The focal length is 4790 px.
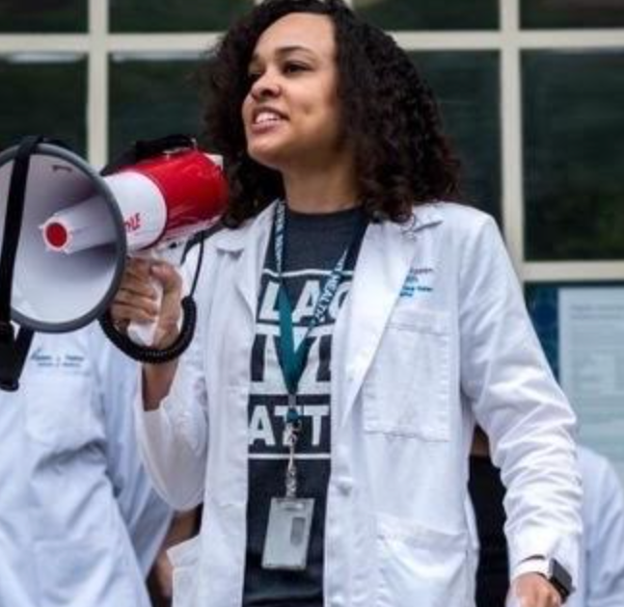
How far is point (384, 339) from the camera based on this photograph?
8.45 meters

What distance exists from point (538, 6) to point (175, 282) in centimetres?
542

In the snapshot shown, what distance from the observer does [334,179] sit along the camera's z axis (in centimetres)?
886

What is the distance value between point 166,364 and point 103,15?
17.1ft

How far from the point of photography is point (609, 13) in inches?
547

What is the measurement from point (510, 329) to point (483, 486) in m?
2.85

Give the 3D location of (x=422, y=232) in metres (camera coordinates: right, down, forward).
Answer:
(0.20, -0.13, 8.73)

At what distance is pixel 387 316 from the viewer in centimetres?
847

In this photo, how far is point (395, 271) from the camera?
28.2ft

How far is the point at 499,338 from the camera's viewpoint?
28.1ft

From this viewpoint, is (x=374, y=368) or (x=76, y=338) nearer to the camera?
(x=374, y=368)

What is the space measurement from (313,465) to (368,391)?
0.55 ft

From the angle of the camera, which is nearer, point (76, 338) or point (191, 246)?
point (191, 246)

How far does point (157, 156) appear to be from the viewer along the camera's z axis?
8570 mm

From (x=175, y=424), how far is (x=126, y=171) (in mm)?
547

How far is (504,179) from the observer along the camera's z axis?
544 inches

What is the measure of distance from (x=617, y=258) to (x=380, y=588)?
5.55 m

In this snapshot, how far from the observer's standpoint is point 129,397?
11.5 metres

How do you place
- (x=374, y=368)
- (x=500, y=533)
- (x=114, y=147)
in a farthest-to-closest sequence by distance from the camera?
(x=114, y=147), (x=500, y=533), (x=374, y=368)

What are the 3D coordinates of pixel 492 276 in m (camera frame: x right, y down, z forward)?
(0.33, -0.05, 8.65)

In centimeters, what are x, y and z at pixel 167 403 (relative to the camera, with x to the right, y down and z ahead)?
(-26, 18, 873)

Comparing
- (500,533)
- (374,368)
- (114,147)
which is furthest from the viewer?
(114,147)

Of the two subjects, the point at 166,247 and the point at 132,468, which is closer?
the point at 166,247
